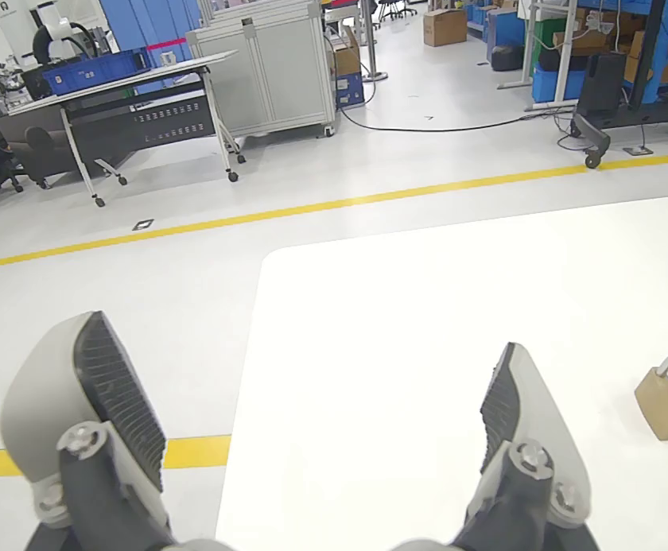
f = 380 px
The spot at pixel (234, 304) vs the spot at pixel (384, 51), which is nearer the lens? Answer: The spot at pixel (234, 304).
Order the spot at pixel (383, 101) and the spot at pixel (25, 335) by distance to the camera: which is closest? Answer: The spot at pixel (25, 335).
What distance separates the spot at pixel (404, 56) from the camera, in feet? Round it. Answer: 18 feet.
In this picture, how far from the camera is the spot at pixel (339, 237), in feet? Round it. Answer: 7 feet.
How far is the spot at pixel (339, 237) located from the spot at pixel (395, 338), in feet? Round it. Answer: 5 feet.
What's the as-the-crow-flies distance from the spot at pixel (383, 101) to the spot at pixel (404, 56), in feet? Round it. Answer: 7 feet.
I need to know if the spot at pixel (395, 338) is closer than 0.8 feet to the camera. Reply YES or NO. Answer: NO.
